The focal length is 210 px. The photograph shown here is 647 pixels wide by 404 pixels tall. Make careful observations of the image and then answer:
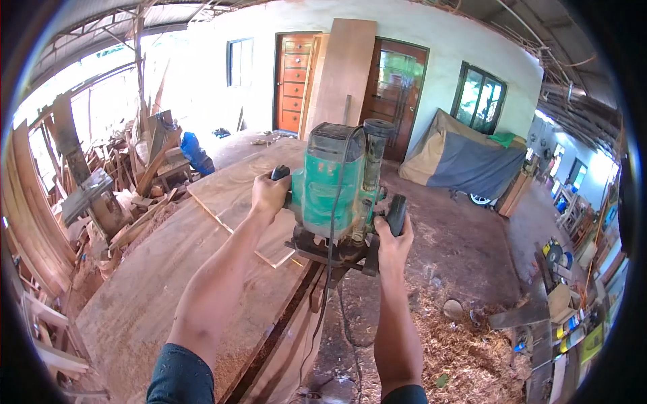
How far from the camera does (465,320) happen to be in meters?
1.352

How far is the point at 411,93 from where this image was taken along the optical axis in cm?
273.0

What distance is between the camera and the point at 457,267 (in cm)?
184.6

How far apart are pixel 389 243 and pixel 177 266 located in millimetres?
945

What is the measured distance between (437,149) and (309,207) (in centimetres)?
283.8

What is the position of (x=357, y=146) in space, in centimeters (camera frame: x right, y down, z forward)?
(5.6, -8.4, 28.4)

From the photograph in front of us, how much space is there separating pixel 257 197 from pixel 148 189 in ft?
8.608

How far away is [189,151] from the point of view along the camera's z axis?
2.148 metres

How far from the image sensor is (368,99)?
9.304 ft

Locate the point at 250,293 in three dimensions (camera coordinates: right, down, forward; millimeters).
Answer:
(-274, 356, 756)

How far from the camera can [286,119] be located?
4225 mm

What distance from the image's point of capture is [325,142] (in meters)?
0.287

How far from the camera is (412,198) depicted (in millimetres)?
2833

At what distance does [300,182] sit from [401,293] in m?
0.279

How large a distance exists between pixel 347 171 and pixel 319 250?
7.54 inches

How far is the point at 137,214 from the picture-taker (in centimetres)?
167.8

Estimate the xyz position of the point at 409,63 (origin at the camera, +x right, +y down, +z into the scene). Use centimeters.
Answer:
(149.0, -232.7, 257.0)
